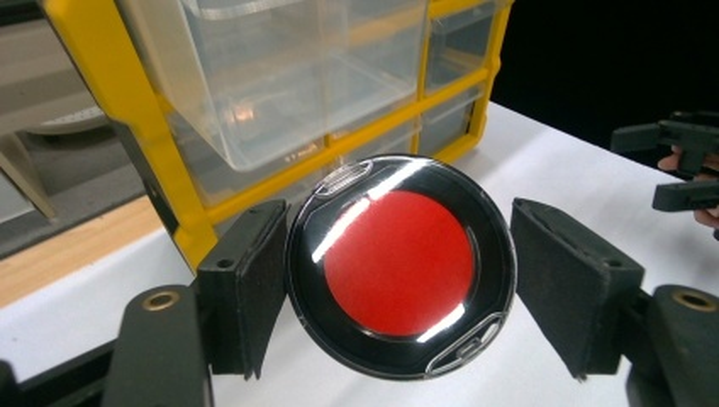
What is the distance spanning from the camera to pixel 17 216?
1.237m

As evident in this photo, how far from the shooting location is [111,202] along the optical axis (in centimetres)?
138.4

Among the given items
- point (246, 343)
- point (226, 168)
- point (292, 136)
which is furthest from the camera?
point (226, 168)

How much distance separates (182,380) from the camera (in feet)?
0.156

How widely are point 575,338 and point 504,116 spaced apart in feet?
1.866

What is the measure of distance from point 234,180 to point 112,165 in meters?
1.588

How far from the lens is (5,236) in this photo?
47.81 inches

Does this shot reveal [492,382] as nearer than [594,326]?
No

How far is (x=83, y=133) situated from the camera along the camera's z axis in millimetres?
1705

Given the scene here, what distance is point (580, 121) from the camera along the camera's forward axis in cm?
92.6

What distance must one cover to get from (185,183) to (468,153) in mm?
389

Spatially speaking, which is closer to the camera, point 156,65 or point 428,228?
point 428,228

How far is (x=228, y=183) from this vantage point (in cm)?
27.6

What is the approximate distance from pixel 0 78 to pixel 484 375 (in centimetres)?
145.8

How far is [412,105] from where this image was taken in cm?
38.1

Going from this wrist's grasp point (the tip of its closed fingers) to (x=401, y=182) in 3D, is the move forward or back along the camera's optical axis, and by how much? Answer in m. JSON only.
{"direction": "back", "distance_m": 0.024}

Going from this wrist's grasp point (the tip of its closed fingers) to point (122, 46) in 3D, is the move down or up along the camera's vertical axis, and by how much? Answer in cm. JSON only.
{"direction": "up", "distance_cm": 8.3}

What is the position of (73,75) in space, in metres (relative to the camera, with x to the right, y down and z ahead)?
(-0.918, -0.411, 1.168)

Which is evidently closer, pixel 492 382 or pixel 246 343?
pixel 246 343

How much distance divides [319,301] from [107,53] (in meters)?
0.170

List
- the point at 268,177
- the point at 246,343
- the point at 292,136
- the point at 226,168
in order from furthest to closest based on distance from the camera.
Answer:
the point at 268,177
the point at 226,168
the point at 292,136
the point at 246,343

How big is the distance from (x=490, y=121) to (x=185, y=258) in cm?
48.1

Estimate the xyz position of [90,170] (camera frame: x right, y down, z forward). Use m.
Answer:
(-1.123, -0.139, 1.521)

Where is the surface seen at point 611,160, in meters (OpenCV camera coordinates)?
(0.345, -0.060, 0.503)

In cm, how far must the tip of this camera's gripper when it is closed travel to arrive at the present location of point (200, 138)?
17.3

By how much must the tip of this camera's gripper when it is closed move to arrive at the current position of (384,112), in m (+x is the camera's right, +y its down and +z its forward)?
(0.014, -0.097, 0.251)

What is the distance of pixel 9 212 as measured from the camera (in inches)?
47.84
